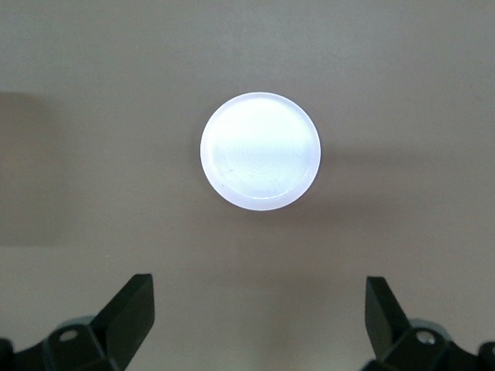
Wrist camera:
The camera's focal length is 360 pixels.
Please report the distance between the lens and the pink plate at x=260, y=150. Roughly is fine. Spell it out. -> Twenty-two inches
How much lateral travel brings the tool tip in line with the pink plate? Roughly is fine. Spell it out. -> Left one inch
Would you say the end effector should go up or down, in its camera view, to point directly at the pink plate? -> Up
